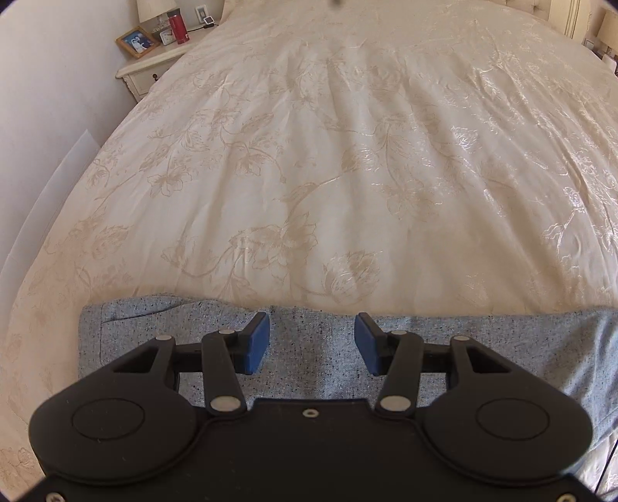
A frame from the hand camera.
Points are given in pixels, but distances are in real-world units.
* **straight-line distance point (558, 261) to point (533, 319):** 0.09m
* **the red cylinder depth estimate:** 0.92m
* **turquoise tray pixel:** not visible
* **point (149, 66)–the cream floral bedspread at (328, 173) distance:** 1.32m
